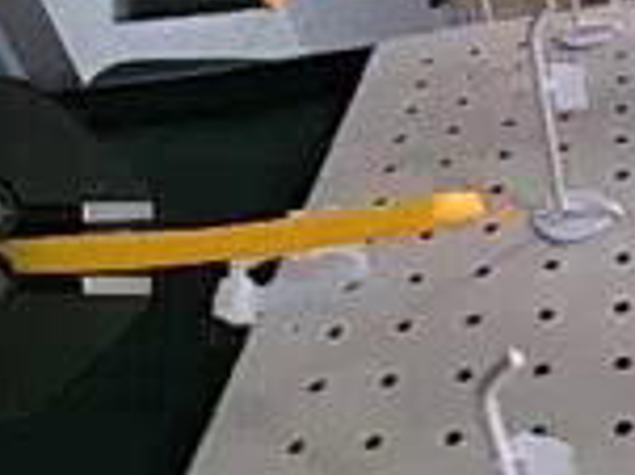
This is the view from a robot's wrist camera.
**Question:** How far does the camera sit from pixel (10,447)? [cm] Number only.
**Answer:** 41.2

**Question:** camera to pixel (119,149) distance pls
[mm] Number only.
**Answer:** 616

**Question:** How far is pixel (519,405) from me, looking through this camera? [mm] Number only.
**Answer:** 309

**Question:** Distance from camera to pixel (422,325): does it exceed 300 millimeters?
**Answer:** yes

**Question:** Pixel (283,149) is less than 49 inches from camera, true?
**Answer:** yes

